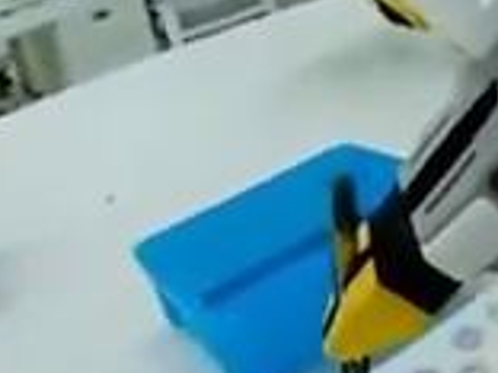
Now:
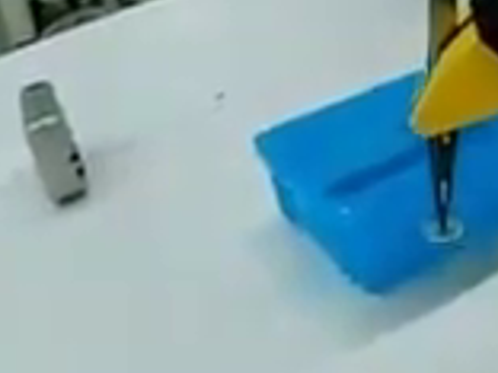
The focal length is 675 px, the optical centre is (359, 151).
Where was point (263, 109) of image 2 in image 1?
[150, 212]
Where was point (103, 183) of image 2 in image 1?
[1, 294]
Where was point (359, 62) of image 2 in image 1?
[245, 155]
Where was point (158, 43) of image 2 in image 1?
[46, 147]
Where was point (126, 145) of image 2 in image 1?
[22, 253]
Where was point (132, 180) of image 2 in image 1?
[29, 289]
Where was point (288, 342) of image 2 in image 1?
out of view
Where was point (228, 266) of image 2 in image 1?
out of view
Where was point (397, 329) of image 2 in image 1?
out of view
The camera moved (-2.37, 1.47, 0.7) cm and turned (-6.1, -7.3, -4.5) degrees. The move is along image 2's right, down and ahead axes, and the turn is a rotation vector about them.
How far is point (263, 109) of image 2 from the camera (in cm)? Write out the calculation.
Same point in image 1: (150, 212)
Lens distortion: too large to triangulate
Estimated depth ≈ 56.3 cm
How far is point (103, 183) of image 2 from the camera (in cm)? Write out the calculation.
Same point in image 1: (1, 294)
Lens distortion: too large to triangulate
Estimated depth ≈ 49.8 cm
